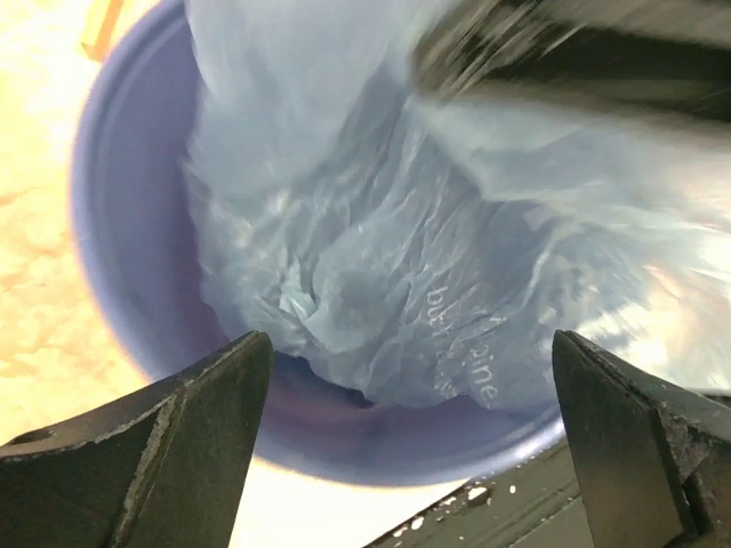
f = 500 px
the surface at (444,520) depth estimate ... 42.8 centimeters.
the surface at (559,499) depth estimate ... 44.7 centimeters.
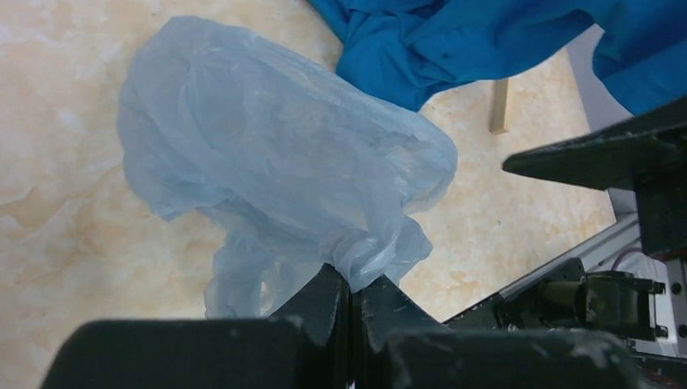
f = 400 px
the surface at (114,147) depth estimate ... 34.9 centimeters.
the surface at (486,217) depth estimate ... 54.2 centimeters.
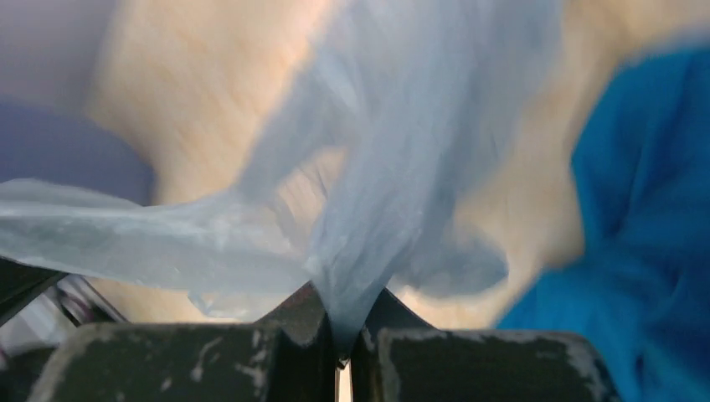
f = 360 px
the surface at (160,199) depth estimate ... 48.4 centimeters.
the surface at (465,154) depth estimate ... 33.7 centimeters.
